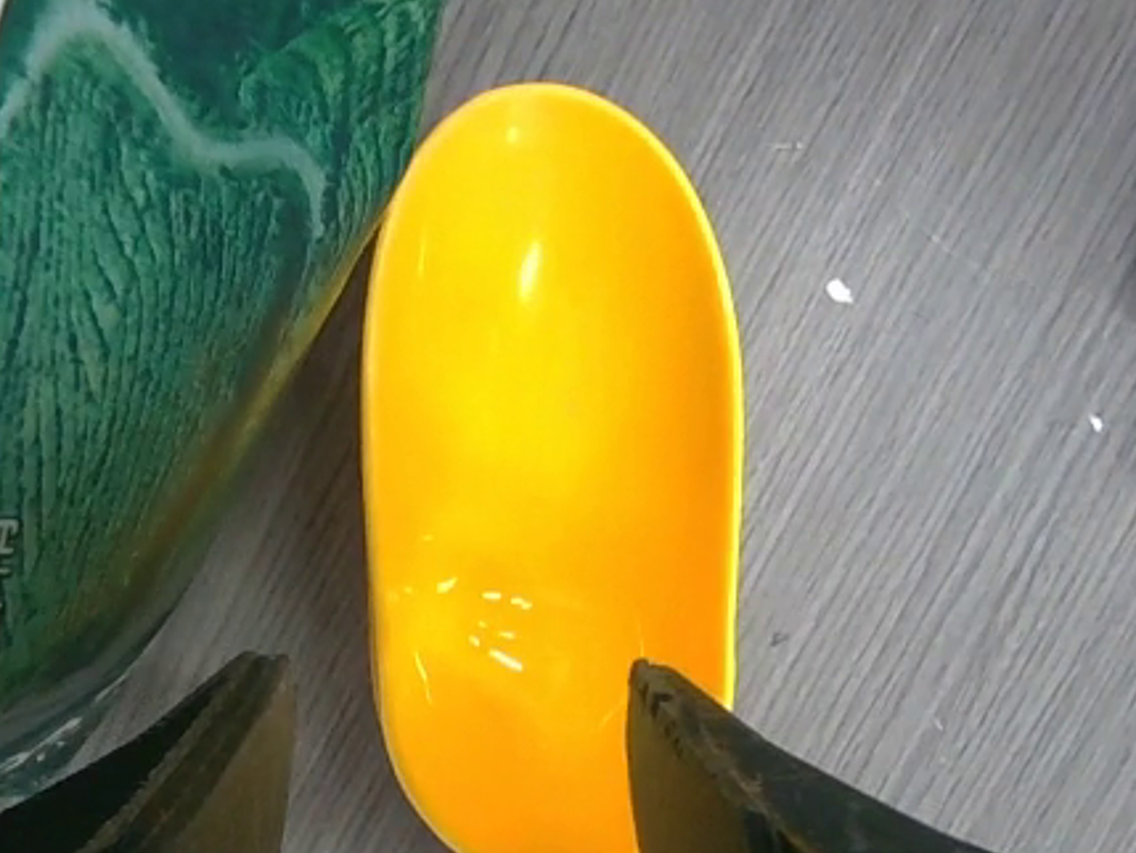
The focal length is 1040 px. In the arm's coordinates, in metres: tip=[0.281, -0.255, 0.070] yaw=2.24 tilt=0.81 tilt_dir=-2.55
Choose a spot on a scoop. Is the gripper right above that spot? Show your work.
Scoop: pixel (552, 390)
Going straight down, the gripper lands at: (449, 656)
Offset right in the image ≈ 0.016 m
Offset up in the image ≈ 0.042 m
Image right, in the arm's axes = (cos(yaw), sin(yaw)) = (cos(2.24), sin(2.24)) = (-0.620, 0.784)
Image up, in the arm's axes = (-sin(yaw), cos(yaw)) = (-0.784, -0.620)
Move = offset right × image right + offset up × image up = 0.016 × (-0.620, 0.784) + 0.042 × (-0.784, -0.620) = (-0.043, -0.013) m
New position = tip + move = (0.281, -0.255) + (-0.043, -0.013) = (0.238, -0.268) m
Distance to move = √((-0.043)² + (-0.013)²) = 0.045 m
Lined up (within 0.02 m)? 0.045 ≥ 0.02, so no
